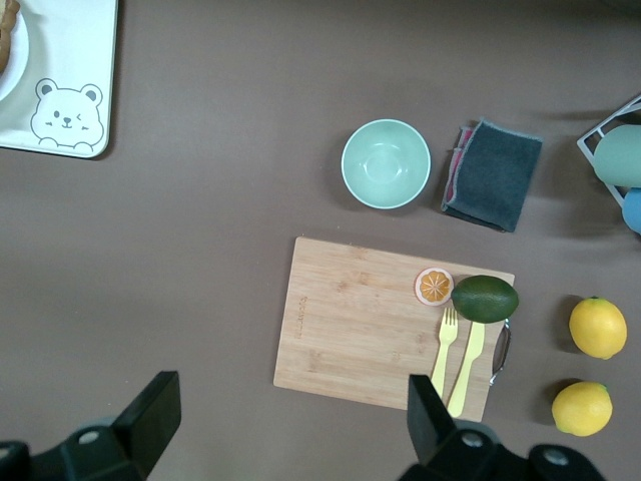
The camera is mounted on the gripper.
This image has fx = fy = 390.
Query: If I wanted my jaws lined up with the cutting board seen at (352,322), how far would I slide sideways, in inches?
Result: 2.3 in right
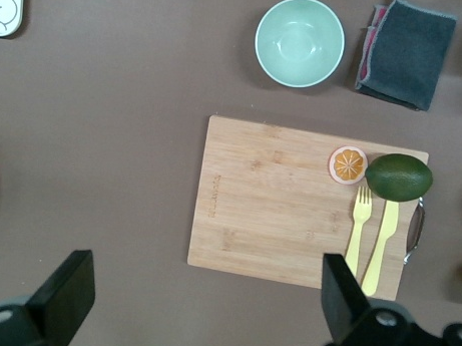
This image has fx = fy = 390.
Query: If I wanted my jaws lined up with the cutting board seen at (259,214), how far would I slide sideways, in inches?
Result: 1.9 in right
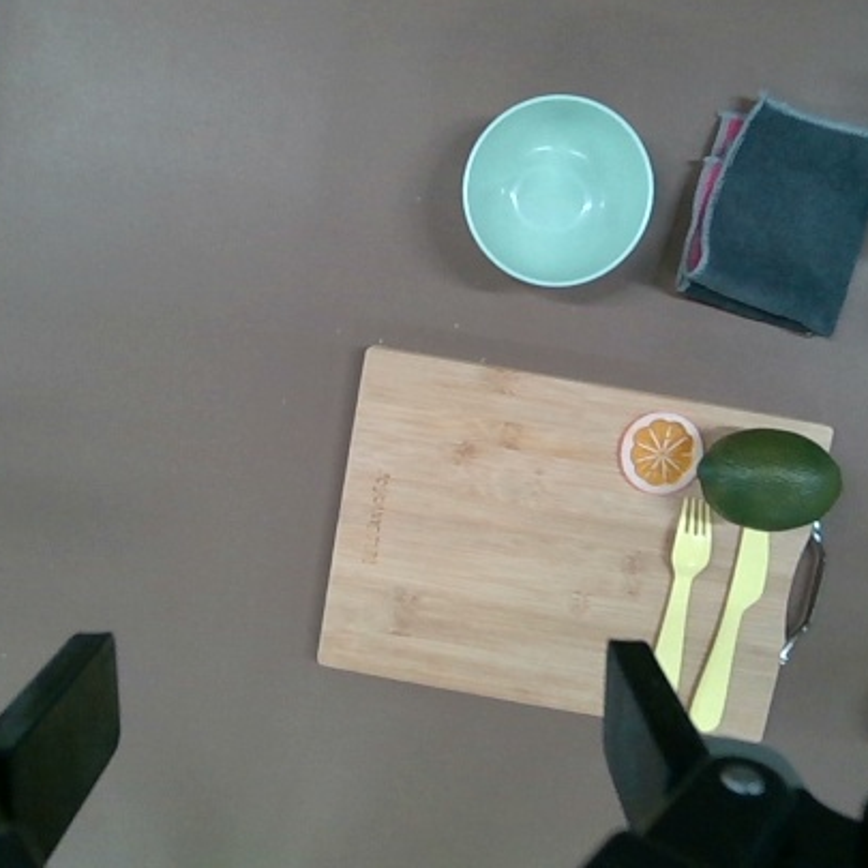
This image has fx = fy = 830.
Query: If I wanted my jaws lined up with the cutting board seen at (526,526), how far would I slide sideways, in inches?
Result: 3.4 in right
